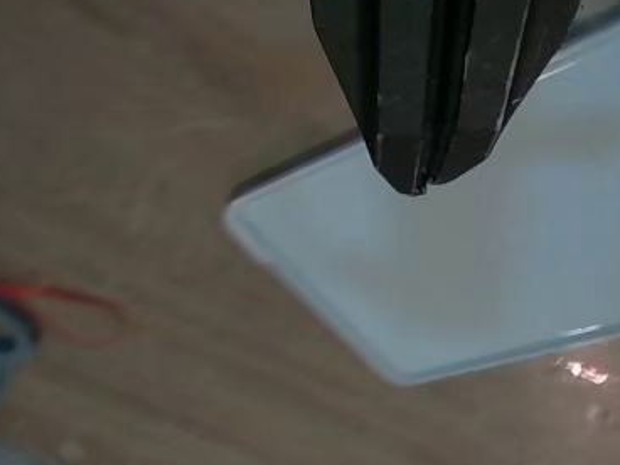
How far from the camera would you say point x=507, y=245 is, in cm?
Roughly 26.6 centimetres from the viewpoint.
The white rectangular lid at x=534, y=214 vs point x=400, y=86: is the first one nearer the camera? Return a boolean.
false
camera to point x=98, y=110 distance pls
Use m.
About 0.265 metres from the camera.
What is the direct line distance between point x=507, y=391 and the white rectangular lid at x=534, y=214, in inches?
Looks like 5.1 inches.
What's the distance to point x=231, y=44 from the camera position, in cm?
I'd say 23.1 centimetres.
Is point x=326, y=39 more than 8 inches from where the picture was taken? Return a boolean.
false
